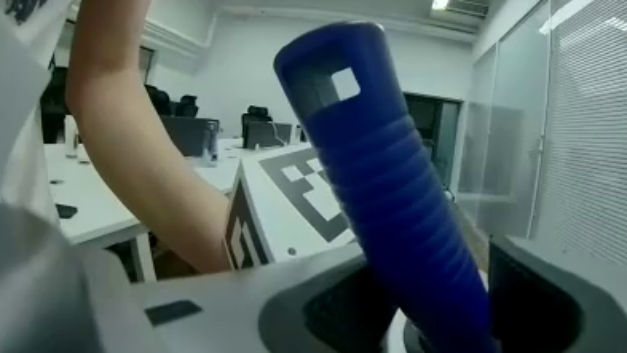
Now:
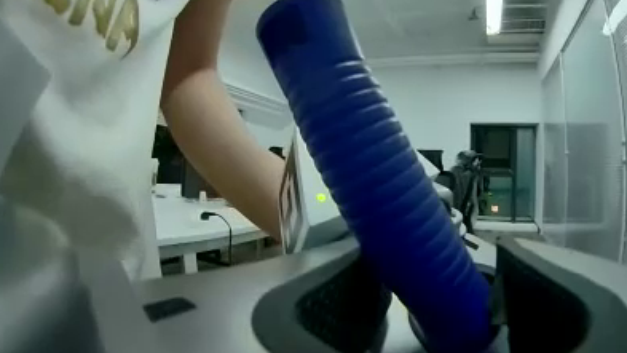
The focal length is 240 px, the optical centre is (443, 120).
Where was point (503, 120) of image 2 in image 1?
[431, 93]
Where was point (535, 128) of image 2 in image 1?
[460, 105]
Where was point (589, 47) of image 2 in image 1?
[527, 42]
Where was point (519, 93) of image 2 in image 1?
[450, 69]
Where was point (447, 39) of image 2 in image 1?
[389, 3]
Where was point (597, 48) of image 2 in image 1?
[534, 45]
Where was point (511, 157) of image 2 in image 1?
[434, 128]
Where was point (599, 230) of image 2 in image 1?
[507, 203]
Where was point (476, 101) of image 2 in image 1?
[407, 70]
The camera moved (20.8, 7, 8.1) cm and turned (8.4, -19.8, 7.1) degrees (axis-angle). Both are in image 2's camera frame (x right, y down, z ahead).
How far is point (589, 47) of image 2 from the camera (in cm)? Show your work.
In image 1: (527, 42)
Lens distortion: too large to triangulate
Depth ≈ 181.3 cm
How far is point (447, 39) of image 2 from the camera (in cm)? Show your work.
In image 1: (389, 3)
Lens distortion: too large to triangulate
Depth ≈ 435.3 cm
